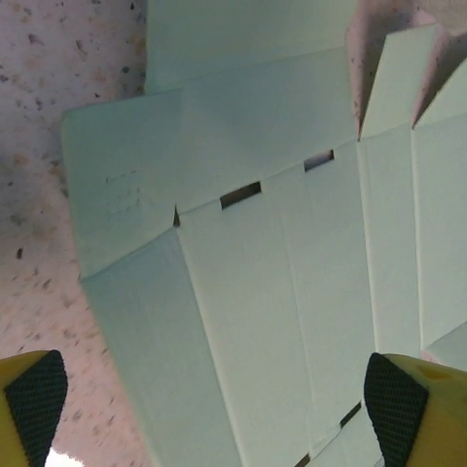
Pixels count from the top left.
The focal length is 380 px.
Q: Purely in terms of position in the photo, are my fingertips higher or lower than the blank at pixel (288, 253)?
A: lower
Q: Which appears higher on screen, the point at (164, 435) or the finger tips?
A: the finger tips
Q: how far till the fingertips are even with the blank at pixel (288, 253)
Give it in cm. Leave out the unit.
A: 7.9
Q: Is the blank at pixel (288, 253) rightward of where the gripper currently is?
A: yes
